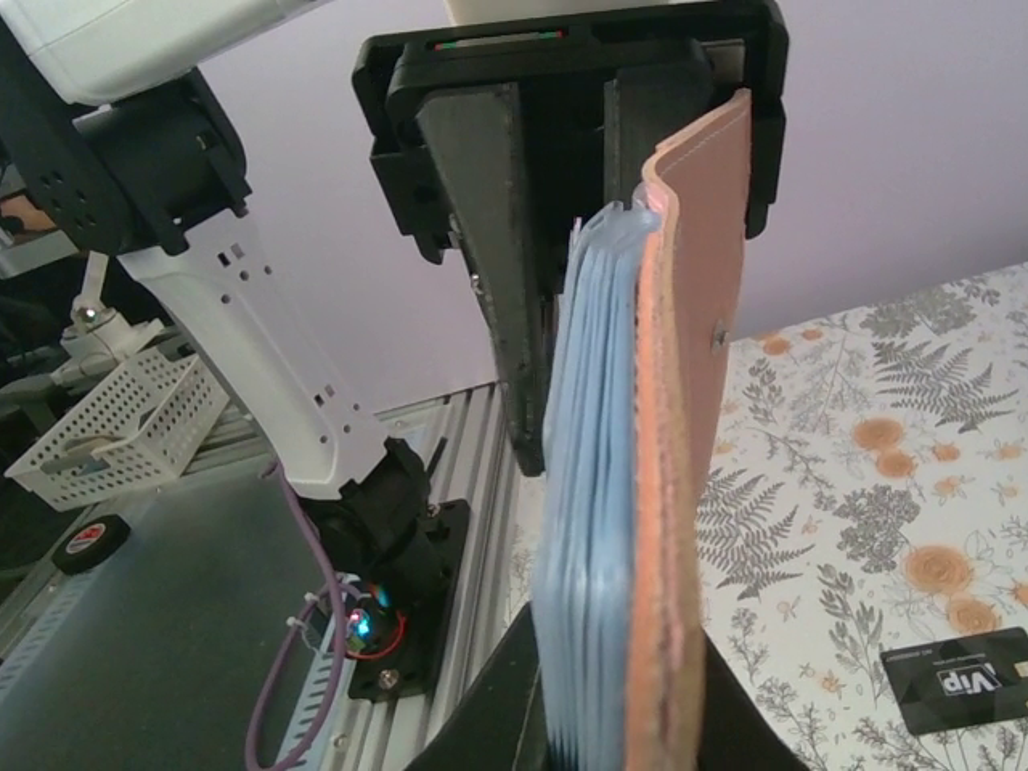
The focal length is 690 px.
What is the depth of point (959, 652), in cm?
41.0
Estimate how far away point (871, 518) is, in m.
0.510
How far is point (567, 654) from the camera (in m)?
0.058
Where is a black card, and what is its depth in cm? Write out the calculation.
Position in the image: (969, 681)
Edges: (966, 638), (982, 723)
Size in pixels = sqrt((982 - 966)^2 + (723 - 638)^2) = 86 px
Actual size ≈ 4.9 cm
Distance = focal length * actual size / size in pixels = 690 * 4.9 / 86 = 39.3 cm
